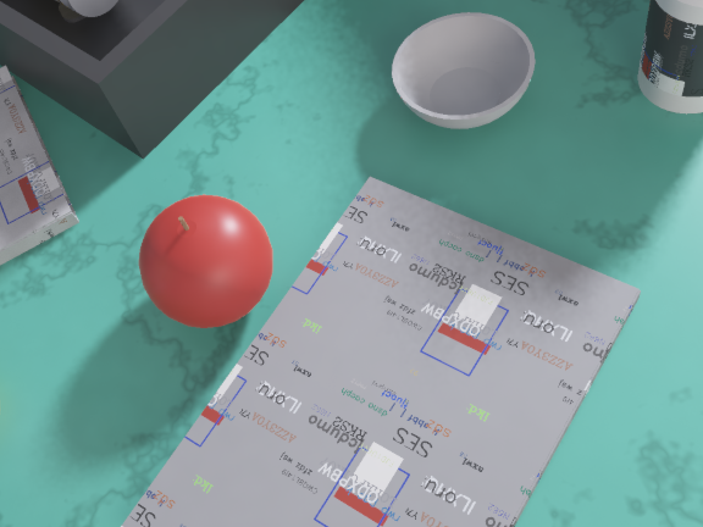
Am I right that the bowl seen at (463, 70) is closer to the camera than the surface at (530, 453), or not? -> nope
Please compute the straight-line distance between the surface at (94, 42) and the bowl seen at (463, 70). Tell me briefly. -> They're about 27.5 cm apart.
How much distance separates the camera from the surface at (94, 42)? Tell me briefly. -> 64.6 cm or so.
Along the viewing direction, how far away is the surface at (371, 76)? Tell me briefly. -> It's roughly 58.7 cm from the lens.
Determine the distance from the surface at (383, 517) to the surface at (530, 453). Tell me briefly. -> It comes to 7.8 cm.
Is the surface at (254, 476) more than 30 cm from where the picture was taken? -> yep
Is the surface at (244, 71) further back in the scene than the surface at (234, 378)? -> yep
